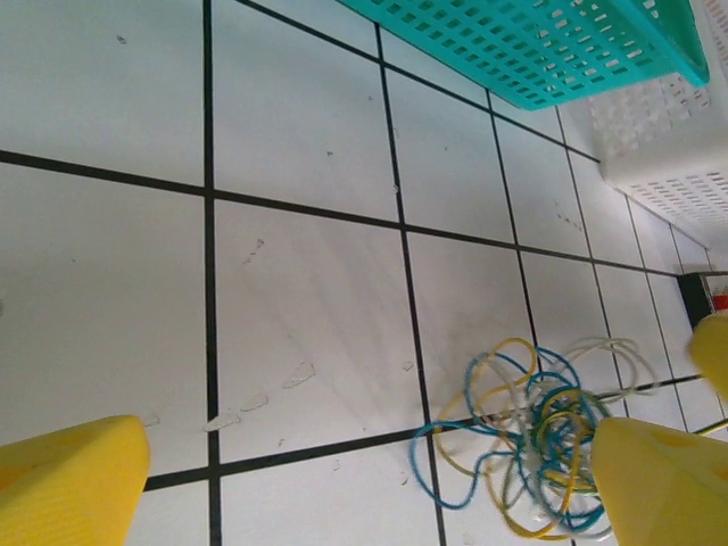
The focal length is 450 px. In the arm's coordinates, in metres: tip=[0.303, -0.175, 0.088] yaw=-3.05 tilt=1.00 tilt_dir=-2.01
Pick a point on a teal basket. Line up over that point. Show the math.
Teal basket: at (542, 54)
Going straight down, the gripper lands at: (224, 440)
Gap right in the image ≈ 0.147 m
Gap up in the image ≈ 0.216 m
Image right, in the arm's axes = (cos(yaw), sin(yaw)) = (cos(-3.05), sin(-3.05)) = (-0.996, -0.091)
Image up, in the arm's axes = (-sin(yaw), cos(yaw)) = (0.091, -0.996)
Move = gap right * image right + gap up * image up = 0.147 * (-0.996, -0.091) + 0.216 * (0.091, -0.996) = (-0.127, -0.229) m
Goal = tip + move = (0.303, -0.175) + (-0.127, -0.229) = (0.176, -0.404) m
Distance to move = sqrt((-0.127)^2 + (-0.229)^2) = 0.262 m
Already lined up (within 0.02 m)? 0.262 >= 0.02, so no
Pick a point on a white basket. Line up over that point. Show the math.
White basket: at (661, 127)
Going straight down, the gripper lands at: (224, 440)
Gap right in the image ≈ 0.301 m
Gap up in the image ≈ 0.230 m
Image right, in the arm's axes = (cos(yaw), sin(yaw)) = (cos(-3.05), sin(-3.05)) = (-0.996, -0.091)
Image up, in the arm's axes = (-sin(yaw), cos(yaw)) = (0.091, -0.996)
Move = gap right * image right + gap up * image up = 0.301 * (-0.996, -0.091) + 0.230 * (0.091, -0.996) = (-0.279, -0.256) m
Goal = tip + move = (0.303, -0.175) + (-0.279, -0.256) = (0.024, -0.431) m
Distance to move = sqrt((-0.279)^2 + (-0.256)^2) = 0.379 m
Already lined up (within 0.02 m)? 0.379 >= 0.02, so no
